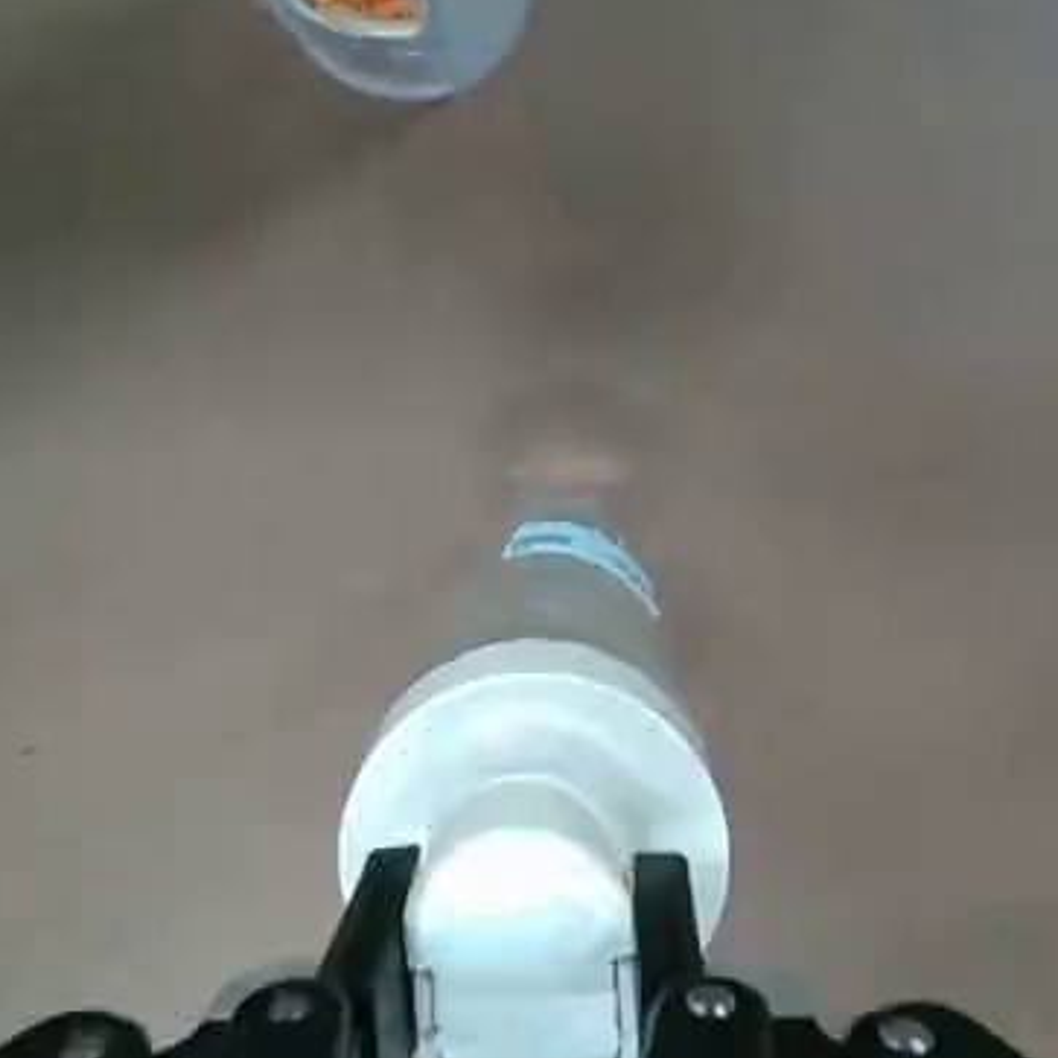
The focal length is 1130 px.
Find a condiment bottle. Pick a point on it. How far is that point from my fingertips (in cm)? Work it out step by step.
Where the fingertips would meet: pixel (536, 899), depth: about 15.6 cm
Condiment bottle: pixel (537, 747), depth: about 17.2 cm
Ahead = object depth - fingertip depth = 17.2 - 15.6 = 1.6 cm
Right of the fingertips: about -0.1 cm
Down from the fingertips: about -1.7 cm
Straight-line distance = sqrt(ahead^2 + right^2 + down^2) = sqrt(1.6^2 + (-0.1)^2 + (-1.7)^2) = 2.3 cm
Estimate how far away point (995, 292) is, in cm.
42.5
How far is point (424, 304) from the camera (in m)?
0.416
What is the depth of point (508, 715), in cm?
17.4
